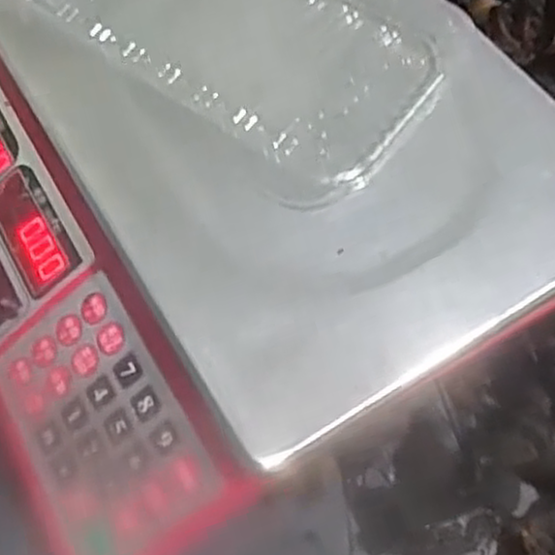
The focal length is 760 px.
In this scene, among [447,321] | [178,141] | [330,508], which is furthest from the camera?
[330,508]

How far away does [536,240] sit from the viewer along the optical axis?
333mm

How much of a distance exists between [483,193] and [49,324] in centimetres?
21.4

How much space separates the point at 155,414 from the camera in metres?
0.338

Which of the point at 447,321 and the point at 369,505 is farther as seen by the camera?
the point at 369,505

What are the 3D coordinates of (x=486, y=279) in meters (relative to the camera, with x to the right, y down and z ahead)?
(0.088, 0.000, 0.326)

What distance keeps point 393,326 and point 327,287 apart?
32 millimetres

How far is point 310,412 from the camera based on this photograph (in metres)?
0.302

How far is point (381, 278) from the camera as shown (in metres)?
0.327

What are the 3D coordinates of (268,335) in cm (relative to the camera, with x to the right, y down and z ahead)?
(-0.4, 2.4, 32.0)

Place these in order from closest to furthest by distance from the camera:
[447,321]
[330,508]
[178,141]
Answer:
[447,321]
[178,141]
[330,508]

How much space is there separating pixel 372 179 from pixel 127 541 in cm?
19.3

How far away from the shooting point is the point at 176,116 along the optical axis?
358mm

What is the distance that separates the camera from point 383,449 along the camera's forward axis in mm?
401

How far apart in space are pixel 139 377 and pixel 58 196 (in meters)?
0.105

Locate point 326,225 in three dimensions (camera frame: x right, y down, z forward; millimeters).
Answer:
(22, -24, 338)

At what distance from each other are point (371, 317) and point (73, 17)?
0.746 feet

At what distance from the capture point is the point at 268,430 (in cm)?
30.0

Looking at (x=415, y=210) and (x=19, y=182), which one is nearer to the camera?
(x=415, y=210)

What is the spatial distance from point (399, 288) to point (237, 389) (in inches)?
3.16

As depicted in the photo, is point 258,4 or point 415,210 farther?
point 258,4

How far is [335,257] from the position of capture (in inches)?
13.11

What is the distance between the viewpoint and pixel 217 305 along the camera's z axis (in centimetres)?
33.1
